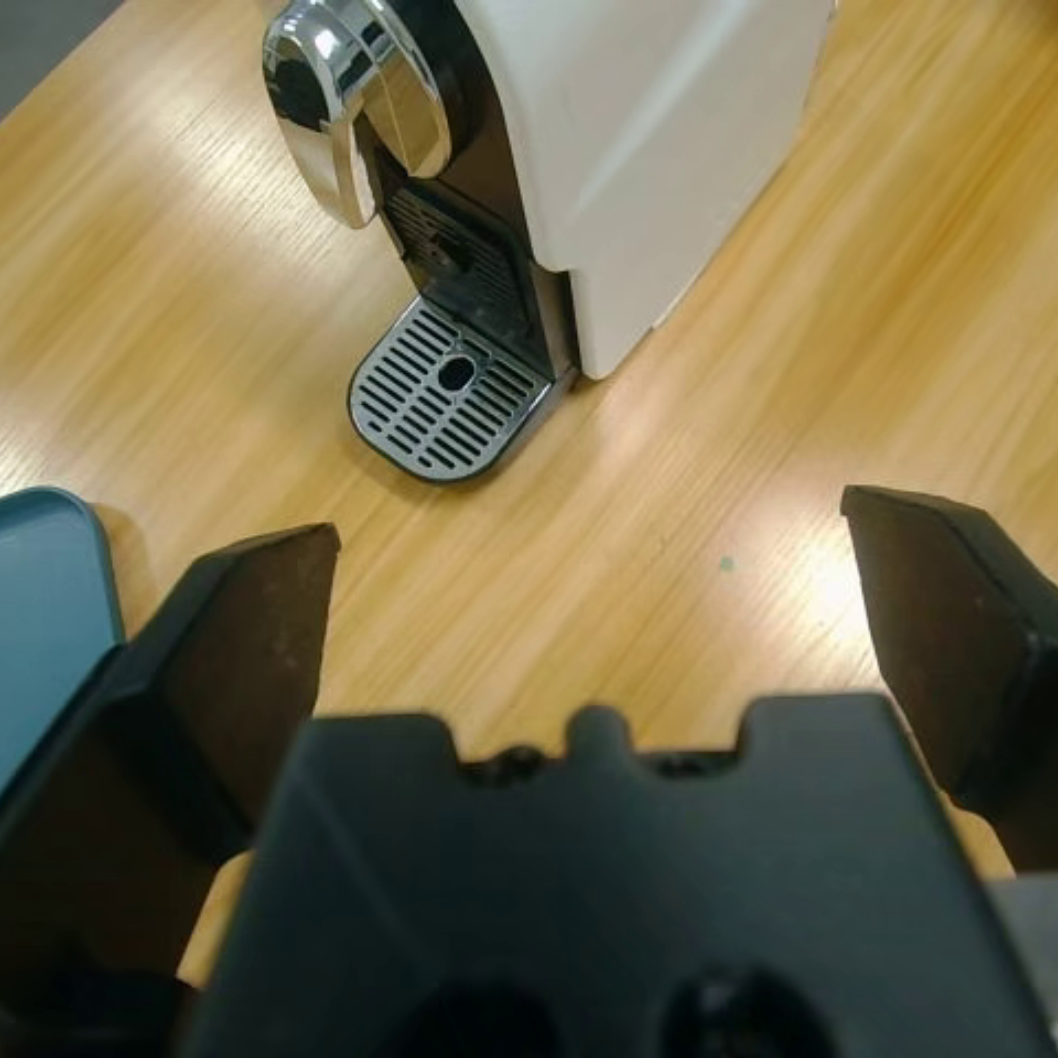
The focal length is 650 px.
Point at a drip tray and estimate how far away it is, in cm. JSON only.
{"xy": [439, 397], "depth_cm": 31.2}
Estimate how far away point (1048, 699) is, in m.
0.075
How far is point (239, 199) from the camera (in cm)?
37.1
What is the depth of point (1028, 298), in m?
0.335
